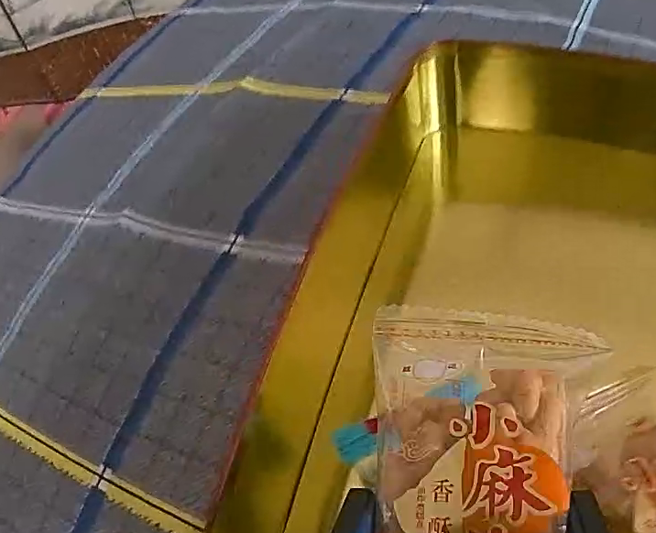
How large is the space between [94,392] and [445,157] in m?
0.178

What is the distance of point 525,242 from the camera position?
0.677ft

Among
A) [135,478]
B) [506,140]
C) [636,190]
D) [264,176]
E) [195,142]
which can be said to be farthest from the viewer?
[195,142]

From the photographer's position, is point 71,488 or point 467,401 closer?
point 467,401

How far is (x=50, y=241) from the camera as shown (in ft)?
0.938

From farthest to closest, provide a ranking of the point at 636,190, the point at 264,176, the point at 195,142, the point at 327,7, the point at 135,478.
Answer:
the point at 327,7 → the point at 195,142 → the point at 264,176 → the point at 636,190 → the point at 135,478

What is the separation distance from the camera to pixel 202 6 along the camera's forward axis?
1.441 feet

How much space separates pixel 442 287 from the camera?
0.664ft

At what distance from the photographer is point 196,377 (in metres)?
0.204

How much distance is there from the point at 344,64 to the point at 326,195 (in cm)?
11.2

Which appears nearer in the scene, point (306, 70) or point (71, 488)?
point (71, 488)

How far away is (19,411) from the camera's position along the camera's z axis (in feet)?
0.721

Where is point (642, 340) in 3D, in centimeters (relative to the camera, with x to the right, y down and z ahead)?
(10.6, 2.3, 17.0)

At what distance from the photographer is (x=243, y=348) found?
20.7cm

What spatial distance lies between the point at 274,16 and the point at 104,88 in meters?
0.133

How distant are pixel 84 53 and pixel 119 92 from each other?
140.5cm

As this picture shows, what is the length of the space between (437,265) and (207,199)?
0.393 feet

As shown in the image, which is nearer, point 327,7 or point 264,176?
point 264,176

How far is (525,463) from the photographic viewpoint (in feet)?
0.324

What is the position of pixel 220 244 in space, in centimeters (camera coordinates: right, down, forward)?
(-4.7, -1.0, 24.5)

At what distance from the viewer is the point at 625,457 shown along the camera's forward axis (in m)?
0.130

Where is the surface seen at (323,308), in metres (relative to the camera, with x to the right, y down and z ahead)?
(-0.001, 0.012, 0.169)

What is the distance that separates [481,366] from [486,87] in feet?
0.499
